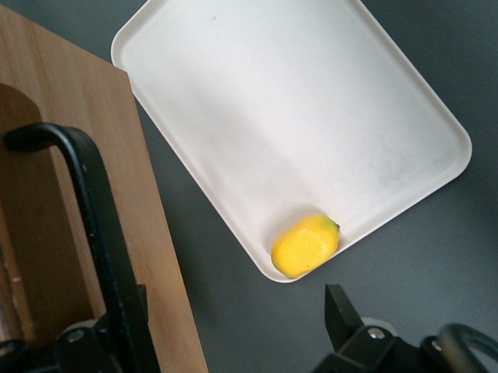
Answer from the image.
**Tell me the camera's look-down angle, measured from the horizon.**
Roughly 75 degrees.

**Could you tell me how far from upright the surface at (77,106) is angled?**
Roughly 1 degree.

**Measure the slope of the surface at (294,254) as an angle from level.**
Roughly 7 degrees.

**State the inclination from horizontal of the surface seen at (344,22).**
Roughly 0 degrees.

